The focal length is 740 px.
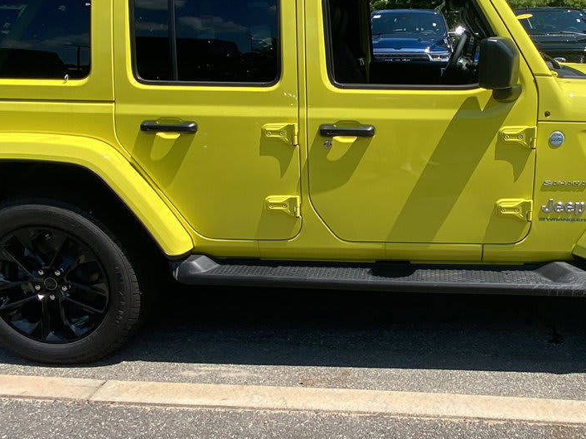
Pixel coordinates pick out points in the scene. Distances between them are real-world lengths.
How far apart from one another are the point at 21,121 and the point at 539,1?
20854 mm

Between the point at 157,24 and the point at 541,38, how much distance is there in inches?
397

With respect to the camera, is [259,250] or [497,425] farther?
[259,250]

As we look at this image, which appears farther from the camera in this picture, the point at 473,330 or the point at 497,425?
the point at 473,330

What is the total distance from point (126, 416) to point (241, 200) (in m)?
1.02

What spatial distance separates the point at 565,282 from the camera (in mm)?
3132

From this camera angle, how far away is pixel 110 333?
365cm

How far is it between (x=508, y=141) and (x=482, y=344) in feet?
3.66

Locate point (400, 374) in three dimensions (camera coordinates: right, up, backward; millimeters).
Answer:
(507, -721, -3457)

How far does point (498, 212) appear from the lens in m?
3.23

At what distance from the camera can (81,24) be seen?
11.5 ft

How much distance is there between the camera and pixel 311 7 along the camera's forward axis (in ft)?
10.8

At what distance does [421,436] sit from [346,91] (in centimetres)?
149

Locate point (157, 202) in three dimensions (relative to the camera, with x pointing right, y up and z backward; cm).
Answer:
(-59, 8, -346)

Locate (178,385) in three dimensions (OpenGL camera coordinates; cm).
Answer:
(-49, -74, -348)

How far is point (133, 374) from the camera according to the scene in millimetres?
3647

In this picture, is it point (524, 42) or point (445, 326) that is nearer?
point (524, 42)

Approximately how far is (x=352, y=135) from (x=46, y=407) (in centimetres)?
174

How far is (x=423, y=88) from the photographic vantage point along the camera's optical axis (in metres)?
3.22

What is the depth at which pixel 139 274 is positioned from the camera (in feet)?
12.0

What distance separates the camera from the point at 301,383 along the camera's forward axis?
3.44 m
